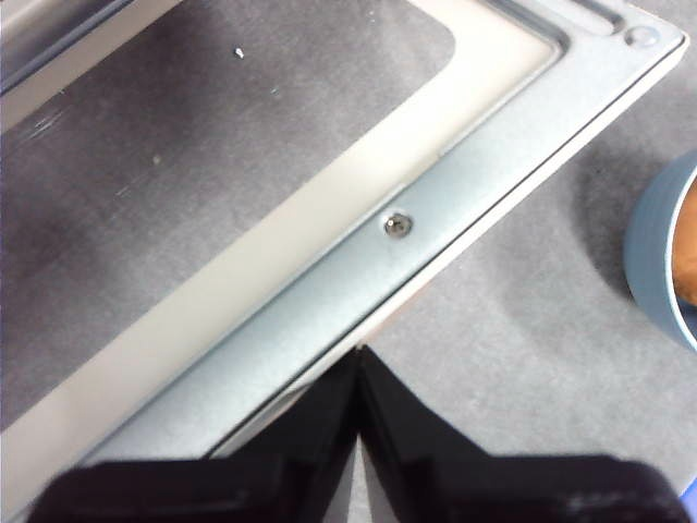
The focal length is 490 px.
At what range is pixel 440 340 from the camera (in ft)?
0.86

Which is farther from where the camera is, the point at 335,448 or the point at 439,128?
the point at 439,128

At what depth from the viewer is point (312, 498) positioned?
72 mm

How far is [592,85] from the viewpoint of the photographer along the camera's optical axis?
0.12 m

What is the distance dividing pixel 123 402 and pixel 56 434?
2.1 cm

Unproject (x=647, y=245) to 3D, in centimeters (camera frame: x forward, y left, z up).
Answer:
(25.6, -14.9, 0.9)

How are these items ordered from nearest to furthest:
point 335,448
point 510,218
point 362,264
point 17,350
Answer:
point 335,448 → point 362,264 → point 17,350 → point 510,218

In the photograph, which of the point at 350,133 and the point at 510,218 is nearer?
the point at 350,133

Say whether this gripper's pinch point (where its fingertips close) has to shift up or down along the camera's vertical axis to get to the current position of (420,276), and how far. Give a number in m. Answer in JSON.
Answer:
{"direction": "up", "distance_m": 0.026}

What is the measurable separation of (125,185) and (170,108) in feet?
0.13

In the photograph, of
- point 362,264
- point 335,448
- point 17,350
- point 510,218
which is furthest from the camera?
point 510,218

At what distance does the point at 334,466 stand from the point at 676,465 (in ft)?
0.99

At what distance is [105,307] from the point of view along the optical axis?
0.748 feet

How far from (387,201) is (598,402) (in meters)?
0.23

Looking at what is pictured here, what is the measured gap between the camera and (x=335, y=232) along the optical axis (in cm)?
12.6

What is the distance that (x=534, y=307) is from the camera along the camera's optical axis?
0.27m

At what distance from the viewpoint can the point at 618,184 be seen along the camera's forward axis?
0.27 metres

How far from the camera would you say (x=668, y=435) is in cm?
29.6

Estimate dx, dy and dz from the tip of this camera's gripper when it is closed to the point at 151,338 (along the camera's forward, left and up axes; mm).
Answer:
(7, 55, 10)

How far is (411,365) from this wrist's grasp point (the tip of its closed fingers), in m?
0.14

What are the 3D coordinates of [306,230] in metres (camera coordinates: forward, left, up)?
(0.130, 0.013, 0.008)

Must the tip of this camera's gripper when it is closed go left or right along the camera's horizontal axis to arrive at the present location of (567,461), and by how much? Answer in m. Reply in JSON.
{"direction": "right", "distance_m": 0.023}

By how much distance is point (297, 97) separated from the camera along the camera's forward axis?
0.776 ft

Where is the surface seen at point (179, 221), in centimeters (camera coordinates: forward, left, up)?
(23.1, 8.3, 1.9)

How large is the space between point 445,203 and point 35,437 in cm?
12.0

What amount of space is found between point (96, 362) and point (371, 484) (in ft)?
0.27
